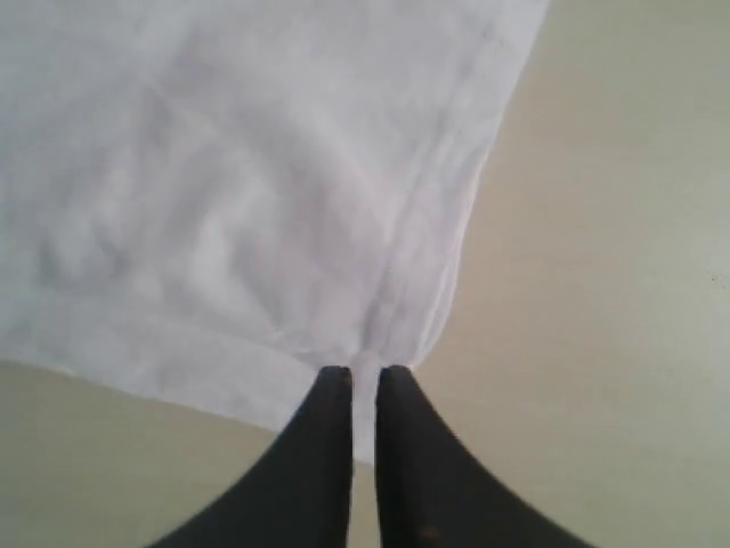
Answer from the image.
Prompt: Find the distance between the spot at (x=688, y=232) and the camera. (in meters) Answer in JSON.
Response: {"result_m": 0.235}

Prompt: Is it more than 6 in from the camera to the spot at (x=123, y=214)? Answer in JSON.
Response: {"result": true}

